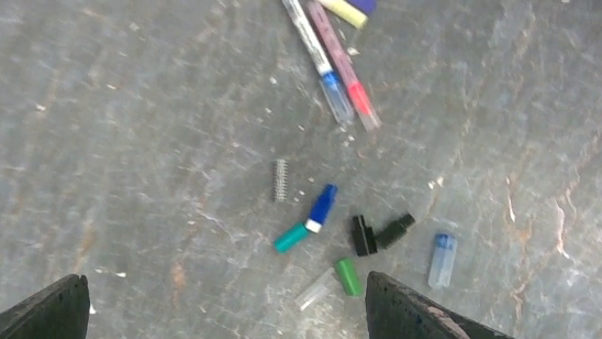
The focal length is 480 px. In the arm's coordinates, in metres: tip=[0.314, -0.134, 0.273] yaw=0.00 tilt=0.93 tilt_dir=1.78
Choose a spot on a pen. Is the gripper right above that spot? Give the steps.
Pen: pixel (319, 18)
Going straight down, the gripper lands at: (314, 250)
Offset right in the image ≈ 0.008 m
Offset up in the image ≈ 0.193 m
Image right, in the arm's axes = (cos(yaw), sin(yaw)) = (cos(0.00), sin(0.00)) = (1.000, 0.000)
Image up, in the arm's axes = (-sin(yaw), cos(yaw)) = (0.000, 1.000)
Move = offset right × image right + offset up × image up = 0.008 × (1.000, 0.000) + 0.193 × (0.000, 1.000) = (0.008, 0.193) m
New position = tip + move = (0.314, -0.134) + (0.008, 0.193) = (0.322, 0.059) m
Distance to move = √(0.008² + 0.193²) = 0.193 m
Lined up (within 0.02 m)? 0.193 ≥ 0.02, so no
